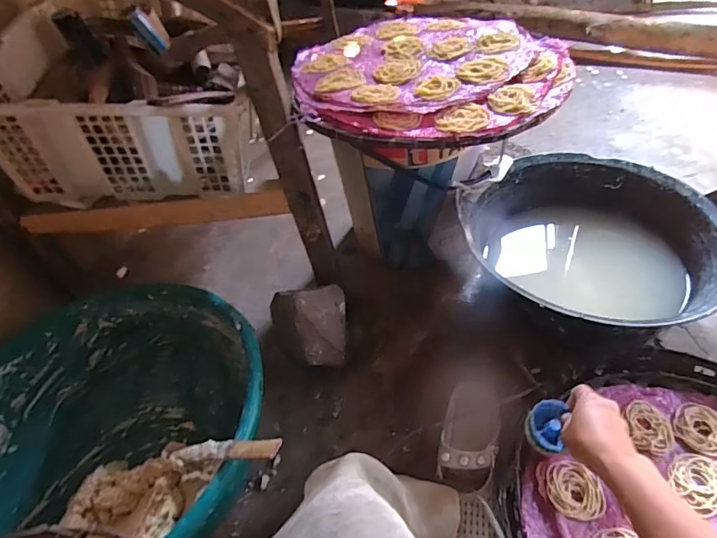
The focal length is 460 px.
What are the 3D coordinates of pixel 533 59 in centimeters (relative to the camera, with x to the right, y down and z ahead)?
(24.9, -29.8, 63.2)

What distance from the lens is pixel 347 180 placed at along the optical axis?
88.3cm

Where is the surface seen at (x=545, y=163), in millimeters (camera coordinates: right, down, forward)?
(365, -206, 867)

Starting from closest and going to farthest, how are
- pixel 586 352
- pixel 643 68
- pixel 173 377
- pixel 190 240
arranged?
pixel 586 352
pixel 173 377
pixel 190 240
pixel 643 68

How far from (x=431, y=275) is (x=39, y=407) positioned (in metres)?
0.70

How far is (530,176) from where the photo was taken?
0.87 m

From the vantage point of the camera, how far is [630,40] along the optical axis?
141.6 centimetres

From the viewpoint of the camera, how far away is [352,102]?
0.61 m

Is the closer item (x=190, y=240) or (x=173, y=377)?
(x=173, y=377)

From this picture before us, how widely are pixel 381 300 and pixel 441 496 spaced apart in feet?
1.31

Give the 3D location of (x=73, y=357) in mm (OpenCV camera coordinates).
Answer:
(-469, 147, 803)

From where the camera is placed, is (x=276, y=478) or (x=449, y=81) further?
(x=276, y=478)

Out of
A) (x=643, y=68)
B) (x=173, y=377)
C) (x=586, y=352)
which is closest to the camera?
(x=586, y=352)

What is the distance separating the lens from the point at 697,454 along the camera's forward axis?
0.56m

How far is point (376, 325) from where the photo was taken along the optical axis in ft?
2.81

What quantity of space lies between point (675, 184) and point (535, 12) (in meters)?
1.11

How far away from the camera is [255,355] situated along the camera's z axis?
25.01 inches

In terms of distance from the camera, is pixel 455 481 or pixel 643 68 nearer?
pixel 455 481

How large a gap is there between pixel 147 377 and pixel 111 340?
0.09 m

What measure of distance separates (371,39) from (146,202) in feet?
1.51

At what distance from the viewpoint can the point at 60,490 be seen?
722 millimetres

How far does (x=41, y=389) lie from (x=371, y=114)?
2.205 feet

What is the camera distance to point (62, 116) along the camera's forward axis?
62.0cm
